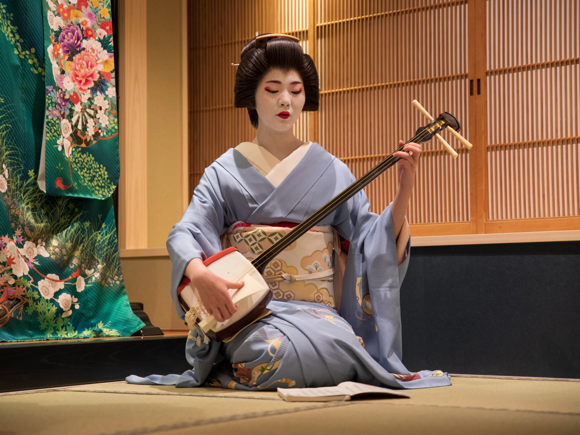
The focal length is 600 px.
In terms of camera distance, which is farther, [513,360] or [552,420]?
[513,360]

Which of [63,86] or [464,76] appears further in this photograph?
[464,76]

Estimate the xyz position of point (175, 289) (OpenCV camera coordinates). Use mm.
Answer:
(-391, 246, 2076)

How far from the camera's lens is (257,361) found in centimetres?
197

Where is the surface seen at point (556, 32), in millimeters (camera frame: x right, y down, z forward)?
(1737, -1206, 3920)

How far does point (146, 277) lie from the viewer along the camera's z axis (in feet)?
13.4

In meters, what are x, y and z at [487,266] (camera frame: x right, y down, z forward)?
(0.98, 0.25, 2.99)

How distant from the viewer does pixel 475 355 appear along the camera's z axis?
2965 mm

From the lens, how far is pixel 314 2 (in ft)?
15.3

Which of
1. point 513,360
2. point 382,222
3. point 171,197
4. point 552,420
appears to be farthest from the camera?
point 171,197

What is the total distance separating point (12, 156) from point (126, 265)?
56.4 inches

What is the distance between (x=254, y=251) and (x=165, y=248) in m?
2.12

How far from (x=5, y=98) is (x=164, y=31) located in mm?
2059

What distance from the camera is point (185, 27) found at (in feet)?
15.7

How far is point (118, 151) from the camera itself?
3584 millimetres

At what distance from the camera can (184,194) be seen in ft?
15.8

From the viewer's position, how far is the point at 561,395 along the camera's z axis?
1800 mm

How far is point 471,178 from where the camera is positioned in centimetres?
408

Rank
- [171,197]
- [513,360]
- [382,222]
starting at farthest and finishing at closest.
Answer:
[171,197], [513,360], [382,222]

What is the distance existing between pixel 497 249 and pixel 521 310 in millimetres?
314

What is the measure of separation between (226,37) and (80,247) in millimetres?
2530

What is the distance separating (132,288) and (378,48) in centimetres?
246
